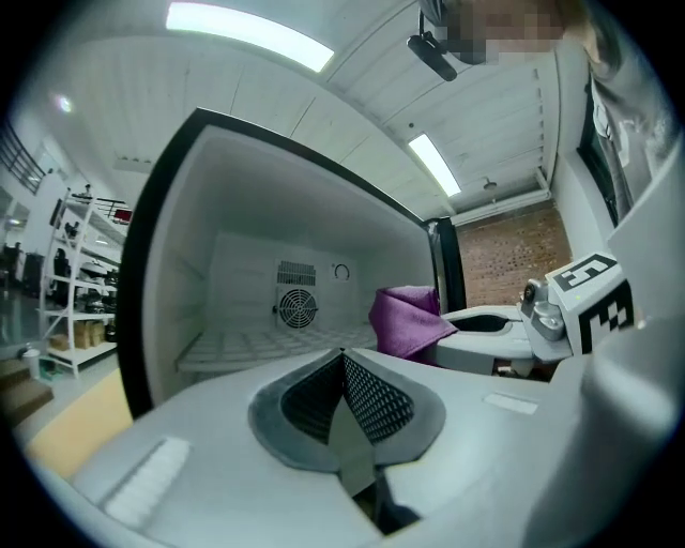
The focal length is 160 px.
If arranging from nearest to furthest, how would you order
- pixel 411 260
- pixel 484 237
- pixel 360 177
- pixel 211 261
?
pixel 360 177
pixel 211 261
pixel 411 260
pixel 484 237

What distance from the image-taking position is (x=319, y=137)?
1522 mm

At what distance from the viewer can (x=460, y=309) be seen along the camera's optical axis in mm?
253

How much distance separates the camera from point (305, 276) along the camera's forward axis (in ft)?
1.166

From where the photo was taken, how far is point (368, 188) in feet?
0.661

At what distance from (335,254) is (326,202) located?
208 millimetres

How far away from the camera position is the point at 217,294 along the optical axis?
0.794 ft

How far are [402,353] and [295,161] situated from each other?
211 millimetres

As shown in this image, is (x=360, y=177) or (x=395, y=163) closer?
(x=360, y=177)

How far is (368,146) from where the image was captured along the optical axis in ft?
5.352

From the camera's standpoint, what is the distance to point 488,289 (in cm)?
228.3

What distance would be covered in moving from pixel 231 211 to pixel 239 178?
7.9cm

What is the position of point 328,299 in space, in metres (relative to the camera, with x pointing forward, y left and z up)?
(0.379, 0.033, -0.067)

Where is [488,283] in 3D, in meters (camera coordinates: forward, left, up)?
(2.292, -2.606, -0.212)

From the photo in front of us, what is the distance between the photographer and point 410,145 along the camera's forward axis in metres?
1.247

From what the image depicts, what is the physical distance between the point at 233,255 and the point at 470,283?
3.461m

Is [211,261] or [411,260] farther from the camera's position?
[411,260]
